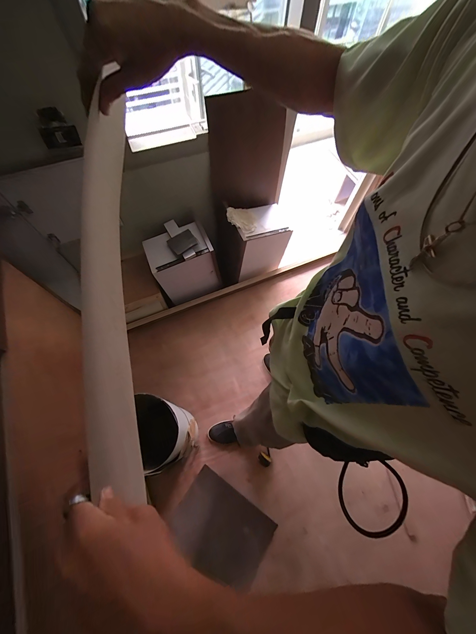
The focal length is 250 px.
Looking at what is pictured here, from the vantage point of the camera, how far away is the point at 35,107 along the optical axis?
739mm

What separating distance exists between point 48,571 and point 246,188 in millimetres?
1603

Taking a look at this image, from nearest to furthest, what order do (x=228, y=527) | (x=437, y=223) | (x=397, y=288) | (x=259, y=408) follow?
(x=437, y=223) < (x=397, y=288) < (x=259, y=408) < (x=228, y=527)

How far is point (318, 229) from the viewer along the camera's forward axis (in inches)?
92.13

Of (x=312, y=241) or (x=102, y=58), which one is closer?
(x=102, y=58)

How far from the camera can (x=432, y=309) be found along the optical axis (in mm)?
156

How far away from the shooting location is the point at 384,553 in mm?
1107

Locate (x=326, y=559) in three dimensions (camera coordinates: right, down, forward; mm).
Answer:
(381, 1047, 1064)

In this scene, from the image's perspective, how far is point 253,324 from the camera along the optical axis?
148.0 centimetres

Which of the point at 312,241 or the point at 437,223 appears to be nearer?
the point at 437,223

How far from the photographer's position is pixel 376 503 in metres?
1.133

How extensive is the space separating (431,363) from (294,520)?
1343 millimetres

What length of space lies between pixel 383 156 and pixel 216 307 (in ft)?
4.036

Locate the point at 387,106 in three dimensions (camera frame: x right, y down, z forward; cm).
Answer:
(16.0, -22.5, 26.4)

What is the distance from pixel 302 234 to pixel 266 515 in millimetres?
2157

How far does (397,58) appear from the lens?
240mm

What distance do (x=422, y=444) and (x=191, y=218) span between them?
1.362 meters

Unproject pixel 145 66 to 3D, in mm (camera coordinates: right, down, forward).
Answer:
(-102, -278, 274)

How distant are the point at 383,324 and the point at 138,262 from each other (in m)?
1.393

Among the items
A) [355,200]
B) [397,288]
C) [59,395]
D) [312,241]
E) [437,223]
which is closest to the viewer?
[437,223]

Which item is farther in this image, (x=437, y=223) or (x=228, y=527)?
(x=228, y=527)

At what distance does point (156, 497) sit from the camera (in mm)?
1070

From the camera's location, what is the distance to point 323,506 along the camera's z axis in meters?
1.180
